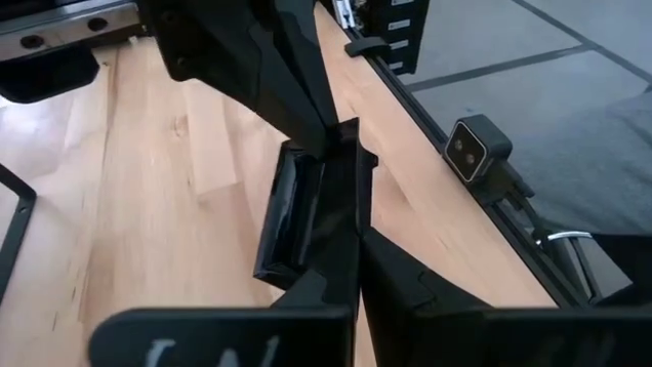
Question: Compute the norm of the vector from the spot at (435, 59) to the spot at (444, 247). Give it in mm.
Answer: ~1959 millimeters

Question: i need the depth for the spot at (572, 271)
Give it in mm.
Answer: 257 millimeters or so.

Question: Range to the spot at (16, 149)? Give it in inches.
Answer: I'd estimate 15.0 inches.

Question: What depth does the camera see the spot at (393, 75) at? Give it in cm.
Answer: The depth is 43.4 centimeters.

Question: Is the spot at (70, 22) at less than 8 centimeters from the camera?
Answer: No.

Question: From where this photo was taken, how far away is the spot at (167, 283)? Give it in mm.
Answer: The spot at (167, 283) sits about 267 millimeters away.

